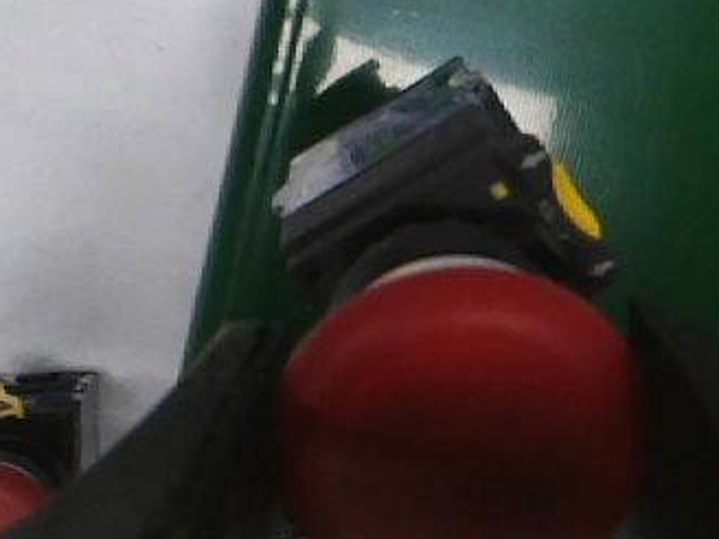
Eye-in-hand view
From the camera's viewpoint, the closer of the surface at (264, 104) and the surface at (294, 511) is the surface at (294, 511).
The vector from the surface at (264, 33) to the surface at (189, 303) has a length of ten centimetres.
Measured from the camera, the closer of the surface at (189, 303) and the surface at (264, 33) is the surface at (264, 33).
